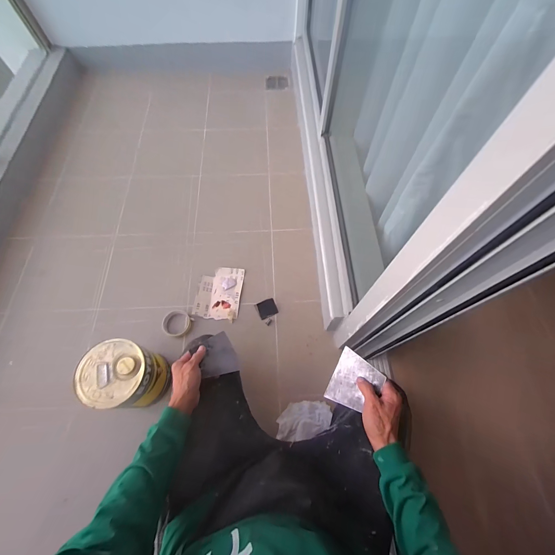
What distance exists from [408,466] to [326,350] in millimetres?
456

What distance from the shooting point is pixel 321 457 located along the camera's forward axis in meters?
0.54

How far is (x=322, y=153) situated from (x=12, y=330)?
118.2 centimetres

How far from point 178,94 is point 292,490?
166.6cm

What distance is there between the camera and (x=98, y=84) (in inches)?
52.22

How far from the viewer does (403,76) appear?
2.022 feet

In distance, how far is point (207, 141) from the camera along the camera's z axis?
1.25 m

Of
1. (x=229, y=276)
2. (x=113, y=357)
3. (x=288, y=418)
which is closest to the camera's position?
(x=113, y=357)

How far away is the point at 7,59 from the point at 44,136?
716 millimetres

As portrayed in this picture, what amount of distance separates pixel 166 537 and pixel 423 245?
0.60 m

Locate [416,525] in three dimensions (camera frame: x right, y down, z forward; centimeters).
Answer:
(19.1, 34.0, 37.2)

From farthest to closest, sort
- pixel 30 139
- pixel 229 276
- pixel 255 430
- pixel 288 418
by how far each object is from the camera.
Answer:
pixel 30 139
pixel 229 276
pixel 288 418
pixel 255 430

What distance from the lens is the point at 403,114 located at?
0.64 m

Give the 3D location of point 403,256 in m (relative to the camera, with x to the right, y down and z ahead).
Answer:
(0.188, -0.031, 0.406)

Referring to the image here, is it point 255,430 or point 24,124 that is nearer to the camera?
point 255,430

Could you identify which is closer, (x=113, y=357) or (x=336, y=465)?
(x=336, y=465)

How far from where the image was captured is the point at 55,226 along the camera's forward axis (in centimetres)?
102.5

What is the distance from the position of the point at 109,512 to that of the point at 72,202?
3.602 feet

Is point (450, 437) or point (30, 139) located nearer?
point (450, 437)

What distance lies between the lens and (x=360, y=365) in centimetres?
52.5

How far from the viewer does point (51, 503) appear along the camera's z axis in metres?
0.85

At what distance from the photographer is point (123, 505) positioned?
37.9 cm

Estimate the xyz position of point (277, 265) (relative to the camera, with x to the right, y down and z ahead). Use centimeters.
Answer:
(-0.1, -5.1, 110.1)
